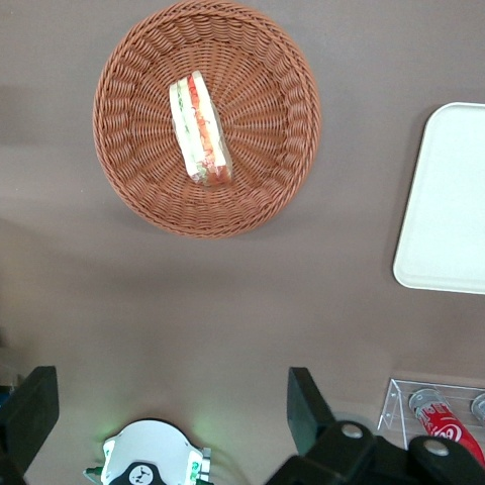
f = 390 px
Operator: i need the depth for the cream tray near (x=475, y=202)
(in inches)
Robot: Around 21.7 inches.
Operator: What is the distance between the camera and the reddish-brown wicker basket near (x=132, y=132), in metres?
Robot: Looks like 0.552 metres.
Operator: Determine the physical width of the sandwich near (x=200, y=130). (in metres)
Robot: Maybe 0.054 metres.
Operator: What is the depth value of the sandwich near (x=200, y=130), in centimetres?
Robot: It's 46.1 centimetres away.
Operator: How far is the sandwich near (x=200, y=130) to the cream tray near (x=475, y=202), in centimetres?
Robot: Best guess: 40.5 centimetres.
